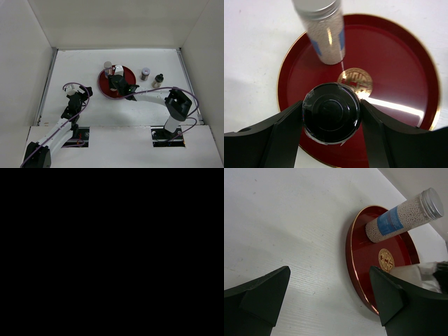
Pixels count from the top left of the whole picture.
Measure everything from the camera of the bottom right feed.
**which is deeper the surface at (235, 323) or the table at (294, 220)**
The table at (294, 220).

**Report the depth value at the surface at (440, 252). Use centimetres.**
About 66.2 centimetres from the camera.

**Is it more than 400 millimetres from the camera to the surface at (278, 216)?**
no

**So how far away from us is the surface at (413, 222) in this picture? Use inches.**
10.3 inches or so.

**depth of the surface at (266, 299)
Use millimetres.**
Somewhere near 99 millimetres.

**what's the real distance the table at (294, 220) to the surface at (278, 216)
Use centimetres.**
Approximately 2.6 centimetres.

